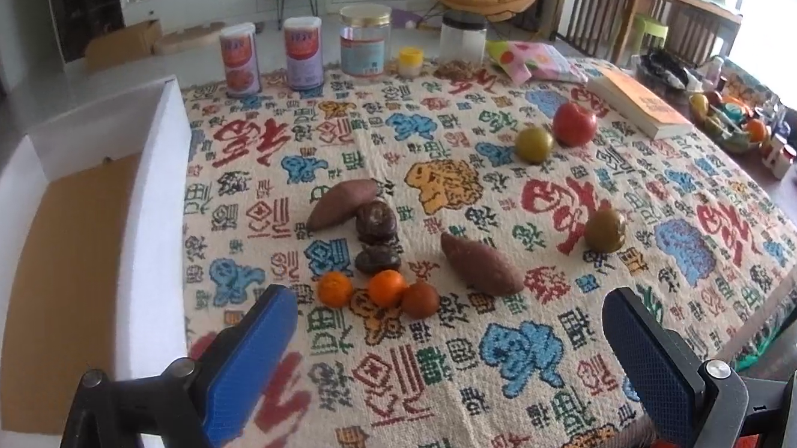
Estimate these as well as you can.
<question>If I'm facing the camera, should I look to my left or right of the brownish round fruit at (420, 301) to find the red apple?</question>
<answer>Left.</answer>
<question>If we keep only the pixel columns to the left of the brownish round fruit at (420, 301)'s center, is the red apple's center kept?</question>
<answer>No.</answer>
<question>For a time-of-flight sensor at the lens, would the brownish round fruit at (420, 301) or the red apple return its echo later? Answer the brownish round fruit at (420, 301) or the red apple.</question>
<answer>The red apple.</answer>
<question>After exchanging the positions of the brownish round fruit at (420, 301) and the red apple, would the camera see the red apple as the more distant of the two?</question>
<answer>No.</answer>
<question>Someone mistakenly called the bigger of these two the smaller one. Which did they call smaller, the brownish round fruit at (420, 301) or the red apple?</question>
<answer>The red apple.</answer>
